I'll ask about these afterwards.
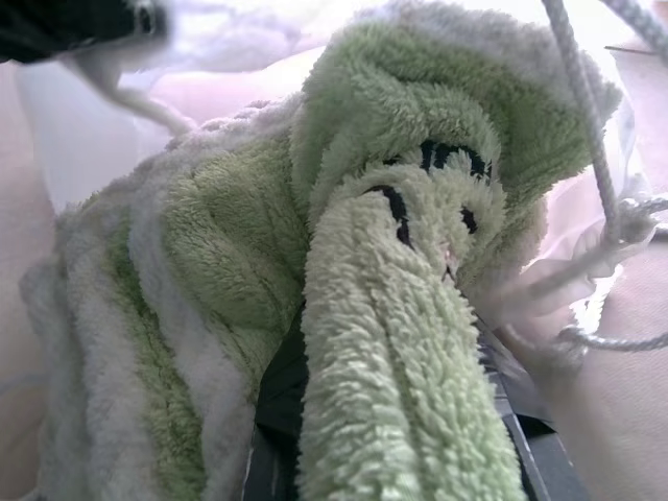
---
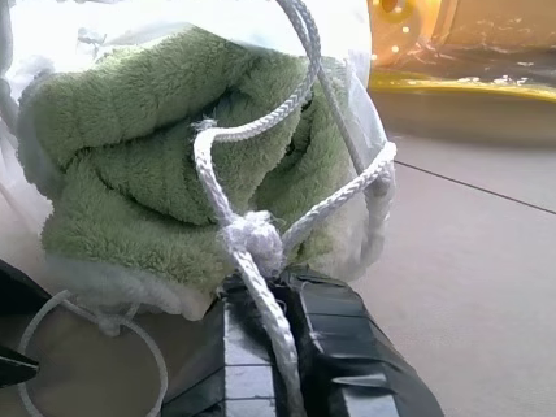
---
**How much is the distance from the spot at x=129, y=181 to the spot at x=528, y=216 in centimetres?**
18.7 centimeters

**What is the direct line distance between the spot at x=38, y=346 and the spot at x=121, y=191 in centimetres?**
8.2 centimeters

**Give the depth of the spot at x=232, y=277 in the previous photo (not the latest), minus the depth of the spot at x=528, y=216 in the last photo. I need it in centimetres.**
-16.6 centimeters

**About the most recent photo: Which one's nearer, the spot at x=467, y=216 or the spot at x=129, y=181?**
the spot at x=129, y=181

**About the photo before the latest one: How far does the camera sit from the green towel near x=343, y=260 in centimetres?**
5.7 centimeters

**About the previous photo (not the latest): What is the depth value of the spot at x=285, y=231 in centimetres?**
8.8 centimeters

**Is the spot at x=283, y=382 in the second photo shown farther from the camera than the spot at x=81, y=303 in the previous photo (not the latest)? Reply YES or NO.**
NO

